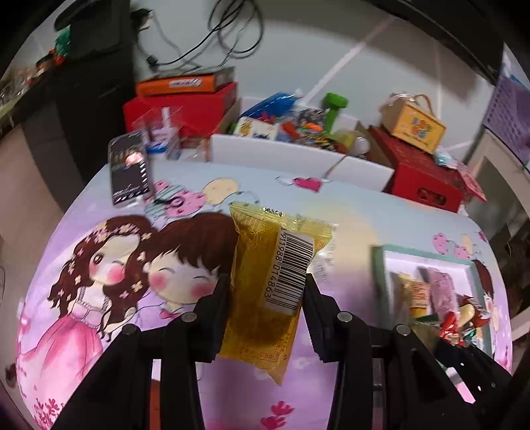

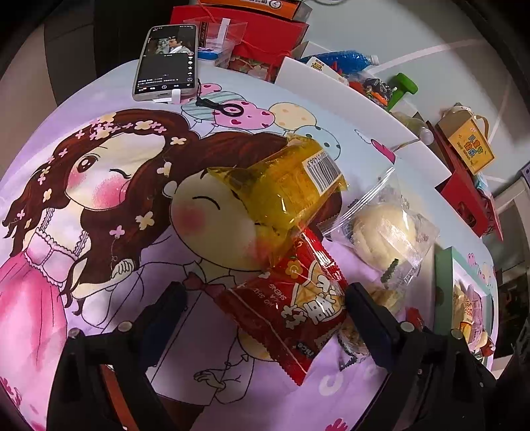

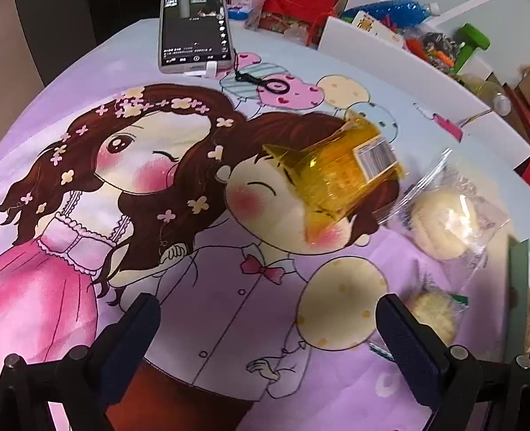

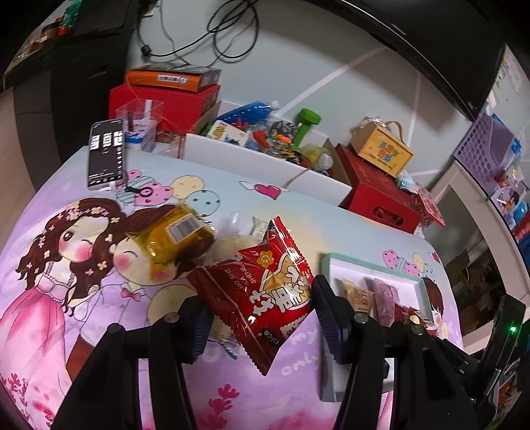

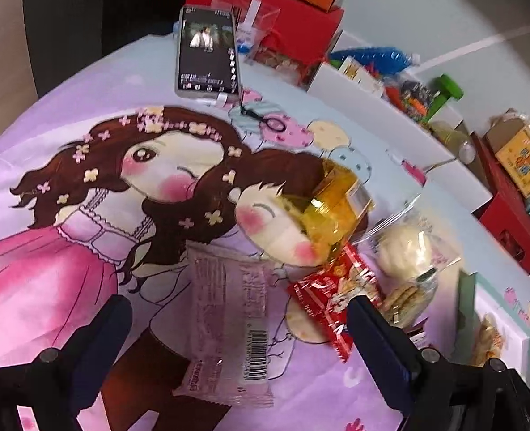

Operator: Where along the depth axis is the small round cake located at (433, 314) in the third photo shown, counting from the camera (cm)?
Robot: Roughly 14.0 centimeters
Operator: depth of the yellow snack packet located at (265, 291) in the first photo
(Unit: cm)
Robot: Roughly 9.7 centimeters
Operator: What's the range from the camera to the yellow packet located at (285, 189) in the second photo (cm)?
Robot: Roughly 11.1 centimeters
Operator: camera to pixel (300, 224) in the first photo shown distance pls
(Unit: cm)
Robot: Roughly 13.4 centimeters
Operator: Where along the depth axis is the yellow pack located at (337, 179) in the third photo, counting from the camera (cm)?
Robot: Roughly 15.4 centimeters
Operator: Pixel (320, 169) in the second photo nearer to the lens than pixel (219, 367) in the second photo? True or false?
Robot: False
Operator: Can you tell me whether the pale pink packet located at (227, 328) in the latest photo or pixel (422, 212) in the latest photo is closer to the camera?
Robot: The pale pink packet located at (227, 328) in the latest photo
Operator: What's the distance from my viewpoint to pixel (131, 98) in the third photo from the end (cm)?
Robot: Roughly 19.8 centimeters
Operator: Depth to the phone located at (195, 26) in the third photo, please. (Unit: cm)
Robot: Roughly 23.0 centimeters
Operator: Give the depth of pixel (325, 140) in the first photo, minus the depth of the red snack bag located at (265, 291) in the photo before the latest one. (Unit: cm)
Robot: 41.8 centimeters
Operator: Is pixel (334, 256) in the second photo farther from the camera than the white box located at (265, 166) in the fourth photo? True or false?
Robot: False
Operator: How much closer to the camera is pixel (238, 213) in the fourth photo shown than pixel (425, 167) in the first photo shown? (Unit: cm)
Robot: 10.2 centimeters
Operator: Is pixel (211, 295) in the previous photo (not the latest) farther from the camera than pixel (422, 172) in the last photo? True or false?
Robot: False
